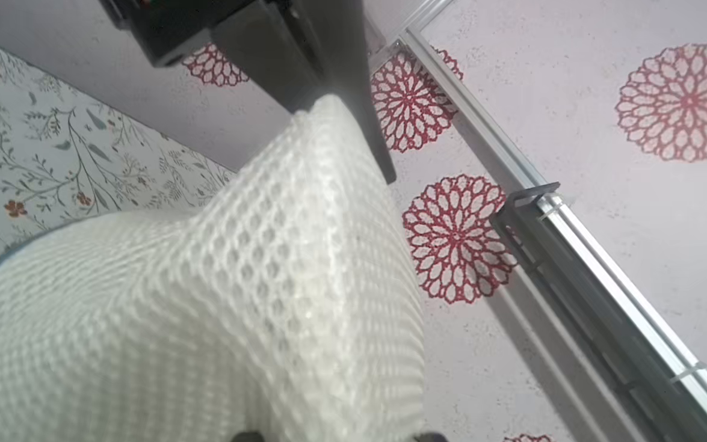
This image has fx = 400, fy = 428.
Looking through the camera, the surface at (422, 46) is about 68.3 centimetres away.
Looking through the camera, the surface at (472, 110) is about 65.6 centimetres away.
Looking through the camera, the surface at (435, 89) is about 70.2 centimetres away.
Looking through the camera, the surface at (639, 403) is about 49.5 centimetres away.
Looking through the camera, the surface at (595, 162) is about 58.8 centimetres away.
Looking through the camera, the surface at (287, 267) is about 8.9 centimetres away.
